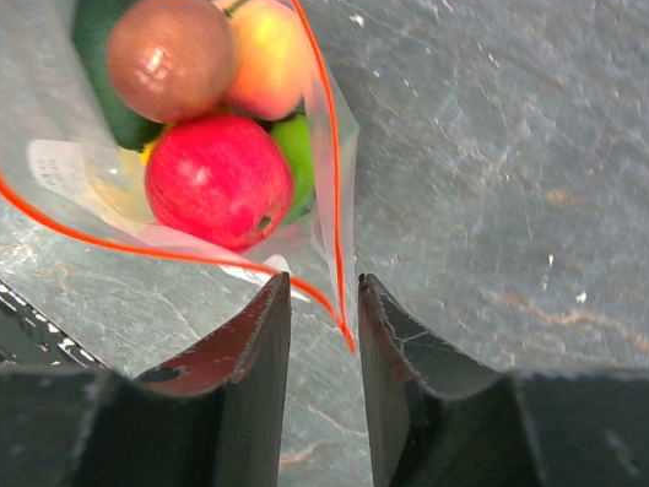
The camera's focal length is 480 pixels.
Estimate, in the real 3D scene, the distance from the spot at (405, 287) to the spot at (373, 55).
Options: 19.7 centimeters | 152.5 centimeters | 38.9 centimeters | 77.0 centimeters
19.7 centimeters
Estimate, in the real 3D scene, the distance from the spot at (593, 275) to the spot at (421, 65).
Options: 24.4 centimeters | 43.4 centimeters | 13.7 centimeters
24.4 centimeters
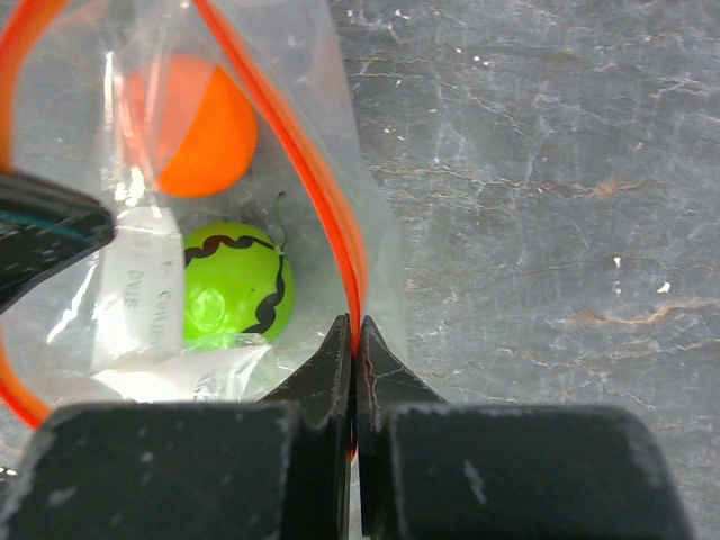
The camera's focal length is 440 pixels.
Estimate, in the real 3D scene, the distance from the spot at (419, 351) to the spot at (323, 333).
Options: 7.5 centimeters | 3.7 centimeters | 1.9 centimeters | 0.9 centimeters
7.5 centimeters
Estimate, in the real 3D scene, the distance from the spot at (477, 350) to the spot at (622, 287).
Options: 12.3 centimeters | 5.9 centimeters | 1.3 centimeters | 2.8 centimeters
12.3 centimeters
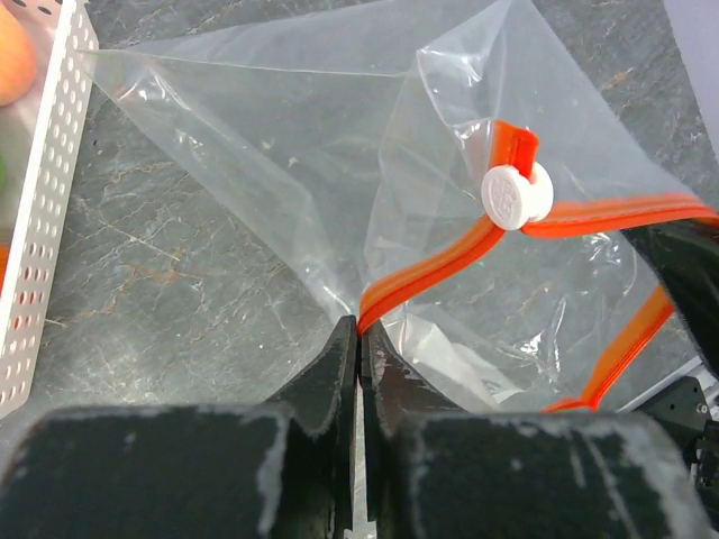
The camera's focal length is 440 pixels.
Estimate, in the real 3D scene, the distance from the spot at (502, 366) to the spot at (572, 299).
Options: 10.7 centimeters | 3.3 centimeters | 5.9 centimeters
10.7 centimeters
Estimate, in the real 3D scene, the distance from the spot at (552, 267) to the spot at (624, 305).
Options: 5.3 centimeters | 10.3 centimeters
10.3 centimeters
